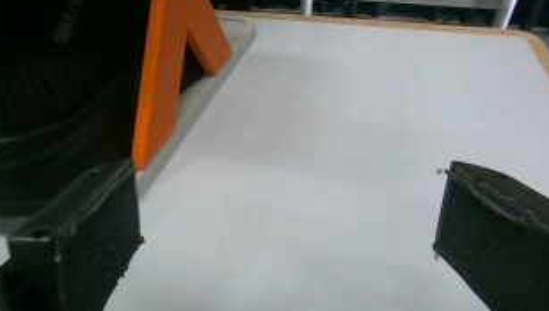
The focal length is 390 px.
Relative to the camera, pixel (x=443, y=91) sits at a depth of 28.4 centimeters.
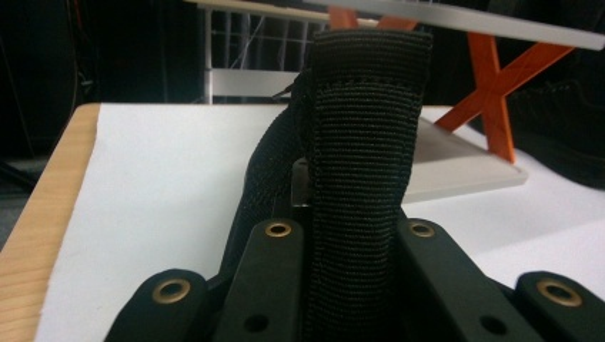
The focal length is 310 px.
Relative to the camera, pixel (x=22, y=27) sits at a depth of 110.9 centimeters.
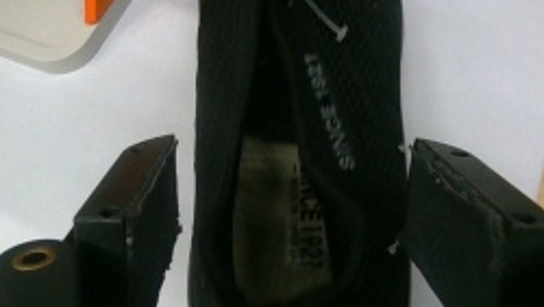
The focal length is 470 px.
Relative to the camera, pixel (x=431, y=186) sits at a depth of 9.3 centimeters.
